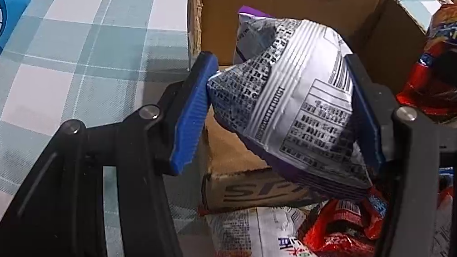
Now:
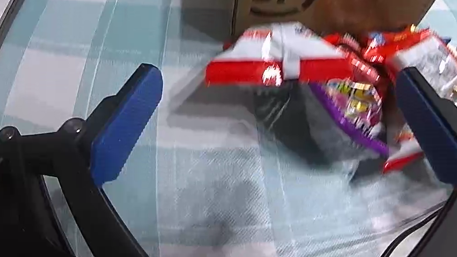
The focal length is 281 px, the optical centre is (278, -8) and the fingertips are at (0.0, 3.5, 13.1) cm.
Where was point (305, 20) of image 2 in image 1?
[295, 200]
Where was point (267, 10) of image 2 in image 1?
[245, 199]
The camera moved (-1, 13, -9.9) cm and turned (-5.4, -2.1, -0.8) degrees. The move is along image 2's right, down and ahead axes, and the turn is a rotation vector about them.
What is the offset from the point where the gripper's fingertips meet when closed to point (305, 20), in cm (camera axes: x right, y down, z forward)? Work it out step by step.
In image 1: (295, 200)
Lens distortion: too large to triangulate
Estimated depth ≈ 30.9 cm
Right of the camera = (x - centre x) * depth / focal length = (305 - 278) * 30.9 / 281 = 3.0 cm
Down from the camera = (y - centre y) * depth / focal length = (20 - (-8)) * 30.9 / 281 = 3.1 cm
Offset = (right, down, depth) - fingertips = (3.0, 3.1, 30.9) - (0.0, 3.5, 13.1) = (3.0, -0.4, 17.8) cm
Between the fingers? no
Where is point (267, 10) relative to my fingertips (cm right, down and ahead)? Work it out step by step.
In image 1: (245, 199)
Lens distortion: too large to triangulate
Estimated depth ≈ 29.4 cm
Right of the camera = (x - centre x) * depth / focal length = (267 - 278) * 29.4 / 281 = -1.2 cm
Down from the camera = (y - centre y) * depth / focal length = (10 - (-8)) * 29.4 / 281 = 1.9 cm
Offset = (right, down, depth) - fingertips = (-1.2, 1.9, 29.4) - (0.0, 3.5, 13.1) = (-1.2, -1.6, 16.3) cm
Between the fingers? no
